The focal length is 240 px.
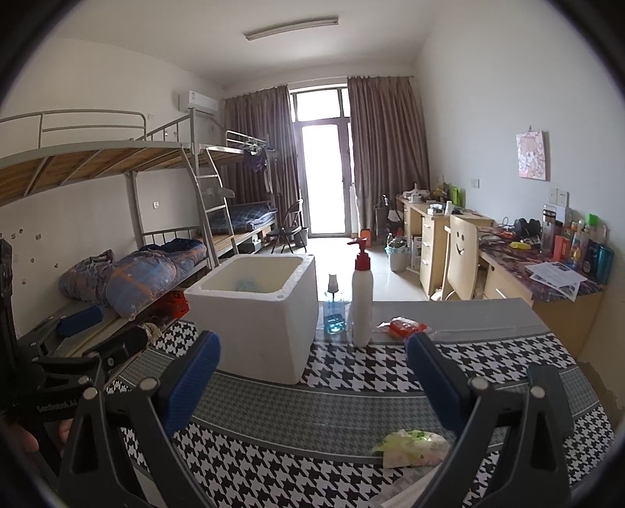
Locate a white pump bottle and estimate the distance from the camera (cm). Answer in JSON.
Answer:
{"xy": [361, 301], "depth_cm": 39.4}

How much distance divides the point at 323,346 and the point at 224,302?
21.7 cm

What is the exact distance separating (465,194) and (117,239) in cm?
362.5

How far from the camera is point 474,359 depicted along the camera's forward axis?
335 millimetres

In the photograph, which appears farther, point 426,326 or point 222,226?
point 222,226

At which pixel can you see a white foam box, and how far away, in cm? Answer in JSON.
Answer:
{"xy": [256, 313], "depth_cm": 30.2}

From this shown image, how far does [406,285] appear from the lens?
2.25 metres

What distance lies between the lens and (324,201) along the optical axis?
154.10 inches

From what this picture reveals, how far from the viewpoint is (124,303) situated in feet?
3.38

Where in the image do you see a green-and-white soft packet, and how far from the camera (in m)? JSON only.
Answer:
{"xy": [411, 447], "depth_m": 0.196}

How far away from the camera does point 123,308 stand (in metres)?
1.03

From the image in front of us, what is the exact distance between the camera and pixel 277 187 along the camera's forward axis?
371.2cm

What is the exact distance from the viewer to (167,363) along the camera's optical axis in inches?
15.26

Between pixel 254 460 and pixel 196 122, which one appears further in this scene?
pixel 196 122

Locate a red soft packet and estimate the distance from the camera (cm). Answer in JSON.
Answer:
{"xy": [406, 326], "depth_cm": 42.4}

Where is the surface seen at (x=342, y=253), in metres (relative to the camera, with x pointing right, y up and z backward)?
(0.407, 0.179, -3.277)

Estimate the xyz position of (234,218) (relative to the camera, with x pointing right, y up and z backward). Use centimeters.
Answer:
(-112.3, 68.1, -327.5)

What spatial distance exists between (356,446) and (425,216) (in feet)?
6.34

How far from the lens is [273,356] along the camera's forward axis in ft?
1.07

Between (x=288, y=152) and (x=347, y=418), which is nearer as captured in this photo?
(x=347, y=418)

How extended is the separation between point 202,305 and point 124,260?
1.39 m
